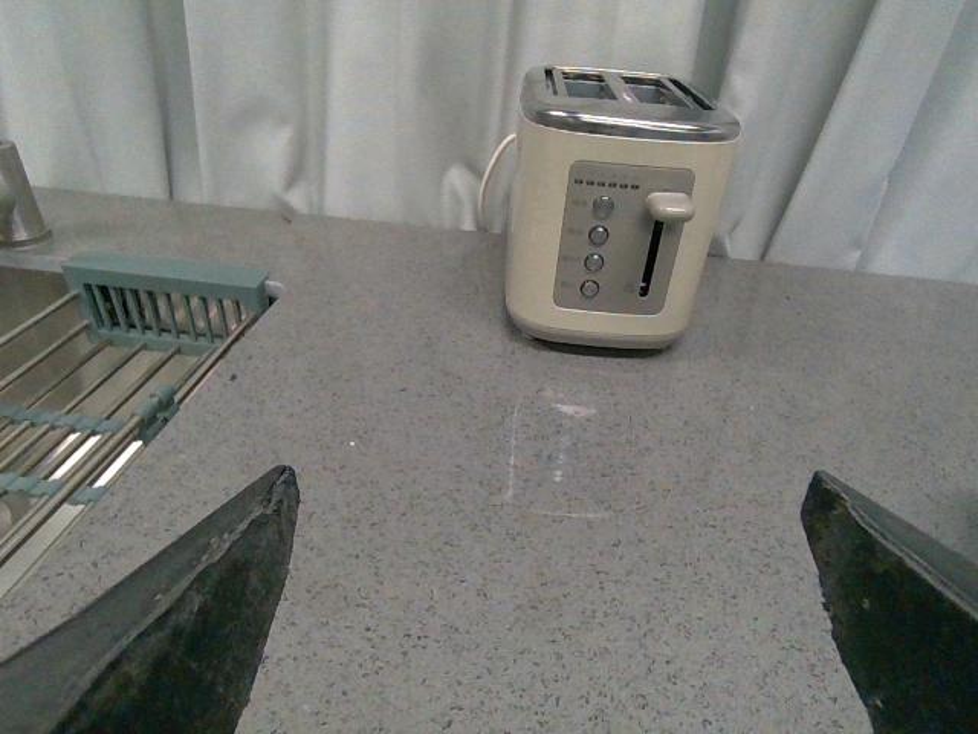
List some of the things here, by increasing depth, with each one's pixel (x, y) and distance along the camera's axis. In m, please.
- cream toaster: [616, 194], 0.413 m
- white curtain: [858, 149], 0.599 m
- dish drying rack: [115, 358], 0.604 m

